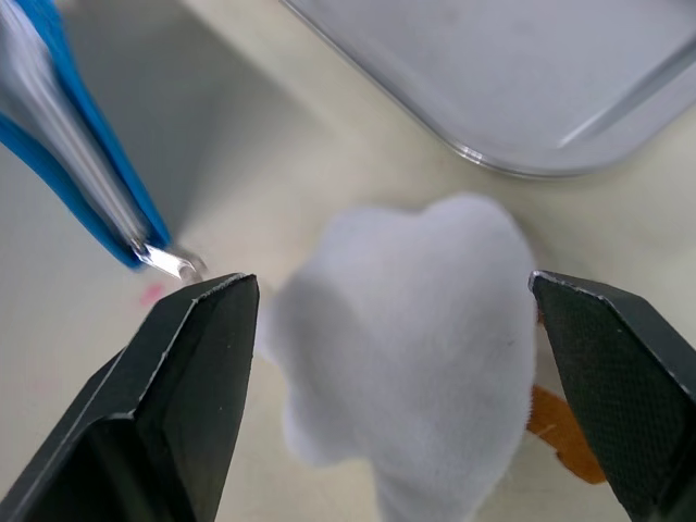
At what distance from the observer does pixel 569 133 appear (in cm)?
16.3

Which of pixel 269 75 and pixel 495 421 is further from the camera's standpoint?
pixel 269 75

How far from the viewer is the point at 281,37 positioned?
198 millimetres

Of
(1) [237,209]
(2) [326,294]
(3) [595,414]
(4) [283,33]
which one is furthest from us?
(4) [283,33]

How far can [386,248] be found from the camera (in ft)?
0.389

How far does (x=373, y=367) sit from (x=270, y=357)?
0.121 feet

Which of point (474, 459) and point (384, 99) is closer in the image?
point (474, 459)

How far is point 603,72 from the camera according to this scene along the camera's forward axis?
18.1 centimetres

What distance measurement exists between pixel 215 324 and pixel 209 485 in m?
0.026

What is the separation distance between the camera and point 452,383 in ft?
0.299

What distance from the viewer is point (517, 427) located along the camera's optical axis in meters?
0.092

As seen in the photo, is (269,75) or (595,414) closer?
(595,414)

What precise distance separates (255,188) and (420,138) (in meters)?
0.067

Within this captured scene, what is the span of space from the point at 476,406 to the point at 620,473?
2.7cm

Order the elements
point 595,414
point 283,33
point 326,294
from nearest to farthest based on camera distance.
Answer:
point 595,414 → point 326,294 → point 283,33

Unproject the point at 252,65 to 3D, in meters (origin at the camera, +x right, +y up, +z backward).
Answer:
(-0.043, 0.085, -0.191)

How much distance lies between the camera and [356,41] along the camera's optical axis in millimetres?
194

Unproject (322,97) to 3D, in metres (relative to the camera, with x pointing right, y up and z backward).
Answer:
(-0.011, 0.067, -0.181)

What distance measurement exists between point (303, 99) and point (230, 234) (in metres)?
0.069

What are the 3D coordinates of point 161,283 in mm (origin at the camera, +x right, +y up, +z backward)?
(-65, -10, -149)

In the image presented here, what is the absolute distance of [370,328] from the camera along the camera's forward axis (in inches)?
3.99

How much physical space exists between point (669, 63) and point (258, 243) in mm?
189

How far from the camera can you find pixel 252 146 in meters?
0.171
